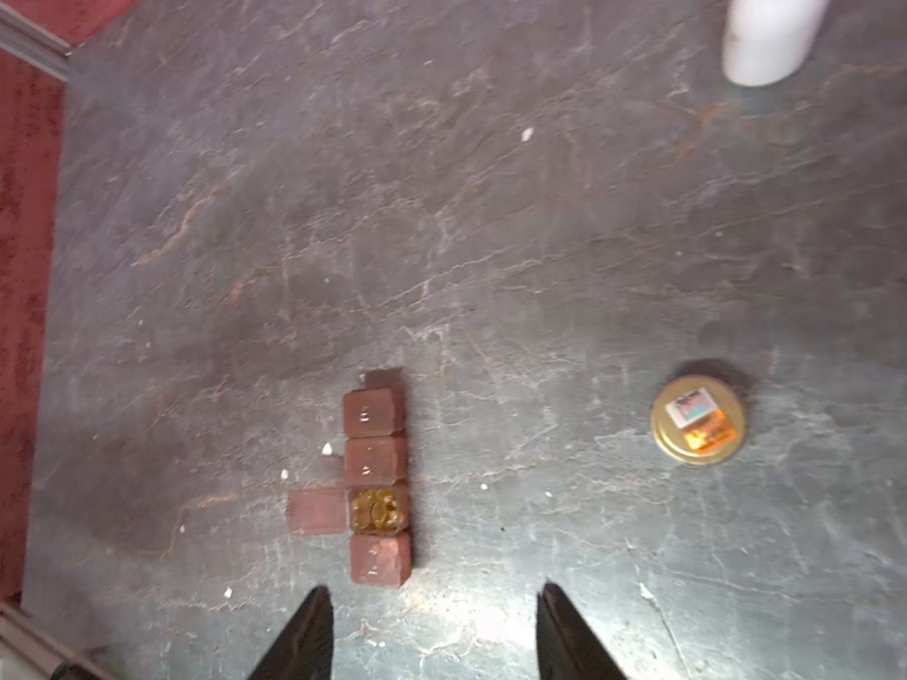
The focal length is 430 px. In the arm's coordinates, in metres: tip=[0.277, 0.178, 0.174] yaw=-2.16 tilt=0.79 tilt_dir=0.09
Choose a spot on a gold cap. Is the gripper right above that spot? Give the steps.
Gold cap: at (697, 422)
Spot straight below the gripper: (584, 502)
Error right in the picture ≈ 0.054 m
Error up in the picture ≈ 0.040 m
Picture right, in the arm's axes = (cos(yaw), sin(yaw)) = (cos(-2.16), sin(-2.16)) = (-0.556, -0.831)
Picture up, in the arm's axes = (-sin(yaw), cos(yaw)) = (0.831, -0.556)
Move = error right × picture right + error up × picture up = 0.054 × (-0.556, -0.831) + 0.040 × (0.831, -0.556) = (0.003, -0.067) m
Target = tip + move = (0.277, 0.178) + (0.003, -0.067) = (0.280, 0.111) m
Distance to move = √(0.003² + (-0.067)²) = 0.067 m
Lined up (within 0.02 m)? 0.067 ≥ 0.02, so no
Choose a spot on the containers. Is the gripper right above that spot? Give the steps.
Containers: at (378, 454)
Spot straight below the gripper: (584, 502)
Error right in the picture ≈ -0.118 m
Error up in the picture ≈ 0.022 m
Picture right, in the arm's axes = (cos(yaw), sin(yaw)) = (cos(-2.16), sin(-2.16)) = (-0.556, -0.831)
Picture up, in the arm's axes = (-sin(yaw), cos(yaw)) = (0.831, -0.556)
Move = error right × picture right + error up × picture up = -0.118 × (-0.556, -0.831) + 0.022 × (0.831, -0.556) = (0.084, 0.086) m
Target = tip + move = (0.277, 0.178) + (0.084, 0.086) = (0.361, 0.264) m
Distance to move = √(0.084² + 0.086²) = 0.120 m
Lined up (within 0.02 m)? 0.120 ≥ 0.02, so no
